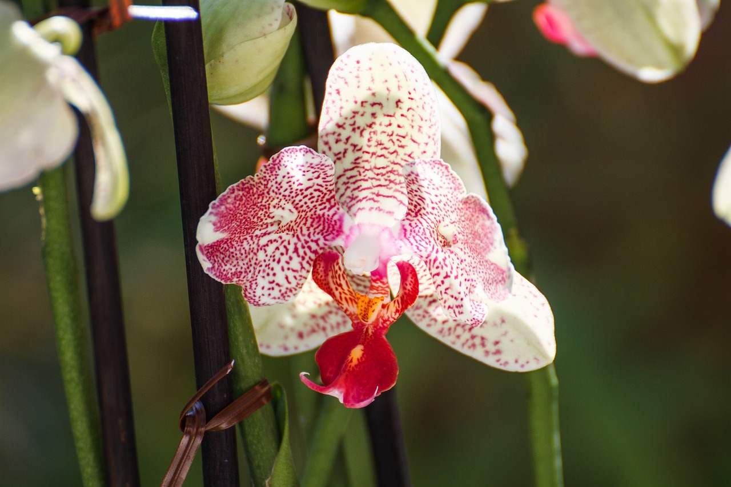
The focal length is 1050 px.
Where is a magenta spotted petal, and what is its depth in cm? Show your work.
Pixel: (377, 128)
Endpoints: (371, 223), (383, 44)
Span in pixels = √((383 − 371)² + (223 − 44)²) = 179 px
Real span ≈ 3.4 cm
Distance = focal length × real span / span in pixels = 1050 × 3.4 / 179 = 19.9 cm
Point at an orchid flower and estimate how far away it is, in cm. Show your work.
Pixel: (372, 239)
Endpoints: (299, 148), (501, 367)
Span in pixels = √((501 − 299)² + (367 − 148)²) = 298 px
Real span ≈ 5.5 cm
Distance = focal length × real span / span in pixels = 1050 × 5.5 / 298 = 19.4 cm
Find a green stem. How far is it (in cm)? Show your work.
Pixel: (69, 325)
Endpoints: (49, 171), (93, 485)
Span in pixels = √((93 − 49)² + (485 − 171)²) = 317 px
Real span ≈ 6.3 cm
Distance = focal length × real span / span in pixels = 1050 × 6.3 / 317 = 20.9 cm
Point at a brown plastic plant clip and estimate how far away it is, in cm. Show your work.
Pixel: (216, 423)
Endpoints: (161, 486), (264, 379)
Span in pixels = √((264 − 161)² + (486 − 379)²) = 149 px
Real span ≈ 2.6 cm
Distance = focal length × real span / span in pixels = 1050 × 2.6 / 149 = 18.3 cm
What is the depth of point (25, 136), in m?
0.155
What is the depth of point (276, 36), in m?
0.191
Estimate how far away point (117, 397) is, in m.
0.209
